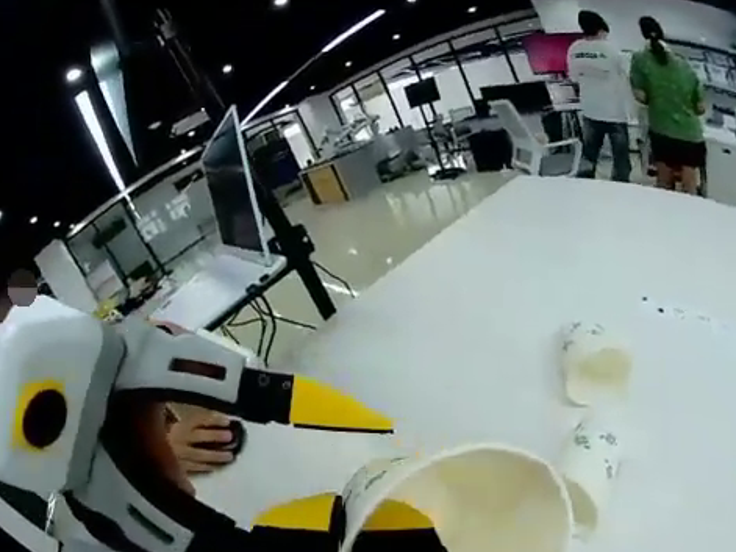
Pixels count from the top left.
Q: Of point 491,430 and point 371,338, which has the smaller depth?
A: point 491,430
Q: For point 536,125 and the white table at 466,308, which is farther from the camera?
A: point 536,125
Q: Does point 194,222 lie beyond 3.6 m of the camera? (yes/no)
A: Yes
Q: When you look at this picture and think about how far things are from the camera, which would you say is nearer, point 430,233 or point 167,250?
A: point 430,233
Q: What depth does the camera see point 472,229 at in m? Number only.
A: 0.74
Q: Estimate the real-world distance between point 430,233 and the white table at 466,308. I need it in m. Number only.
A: 2.32
